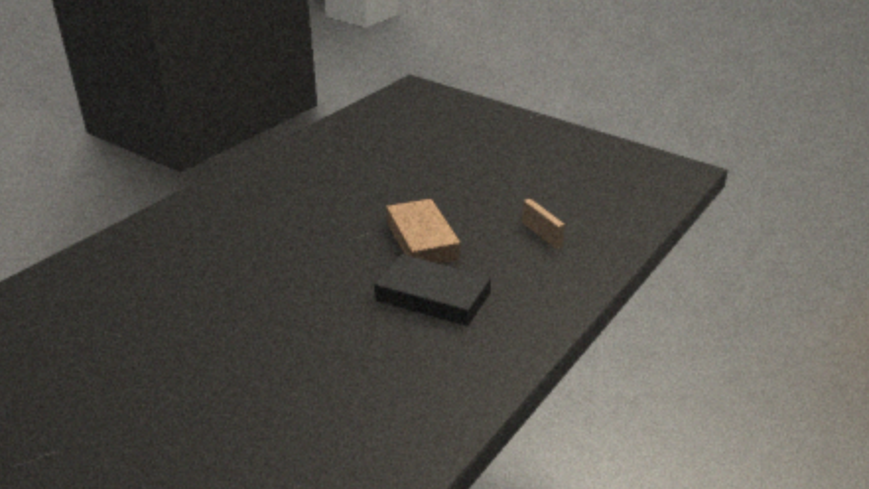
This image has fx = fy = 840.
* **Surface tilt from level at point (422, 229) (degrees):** 0
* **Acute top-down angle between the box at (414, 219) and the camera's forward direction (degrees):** 19
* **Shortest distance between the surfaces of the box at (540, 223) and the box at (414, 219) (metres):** 0.09
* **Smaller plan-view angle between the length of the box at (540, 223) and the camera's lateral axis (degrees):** 59
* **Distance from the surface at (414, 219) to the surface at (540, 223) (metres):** 0.14
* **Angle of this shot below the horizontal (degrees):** 34
